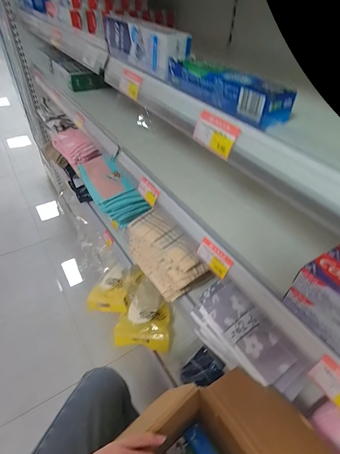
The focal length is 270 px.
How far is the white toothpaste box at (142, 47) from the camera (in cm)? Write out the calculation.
Endpoints: (103, 25), (190, 53)
Actual span ≈ 15.2 cm
Span in pixels = √((190 − 103)² + (53 − 25)²) = 91 px
Distance = focal length × actual span ÷ span in pixels = 270 × 15.2 ÷ 91 = 45.1 cm
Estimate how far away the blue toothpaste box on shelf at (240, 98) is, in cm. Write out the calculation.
Endpoints: (168, 69), (290, 115)
Actual span ≈ 16.4 cm
Span in pixels = √((290 − 168)² + (115 − 69)²) = 130 px
Distance = focal length × actual span ÷ span in pixels = 270 × 16.4 ÷ 130 = 34.1 cm
